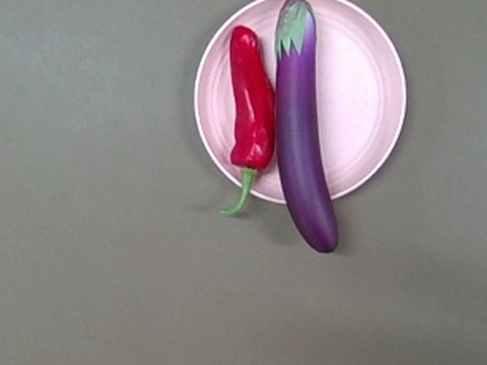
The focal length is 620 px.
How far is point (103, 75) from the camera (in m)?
0.609
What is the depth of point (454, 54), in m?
0.593
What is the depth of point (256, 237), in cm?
62.1
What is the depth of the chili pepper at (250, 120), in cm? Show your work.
Actual size: about 15.8 cm
Edges: (246, 201), (255, 33)
Size in the image = sqrt((255 - 246)^2 + (201 - 33)^2) = 168 px
Depth = focal length * actual size / size in the image = 620 * 15.8 / 168 = 58.3 cm
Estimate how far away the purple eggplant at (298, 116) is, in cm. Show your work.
Actual size: about 22.4 cm
Edges: (286, 0), (313, 246)
Size in the image = sqrt((313 - 286)^2 + (246 - 0)^2) = 247 px
Depth = focal length * actual size / size in the image = 620 * 22.4 / 247 = 56.2 cm
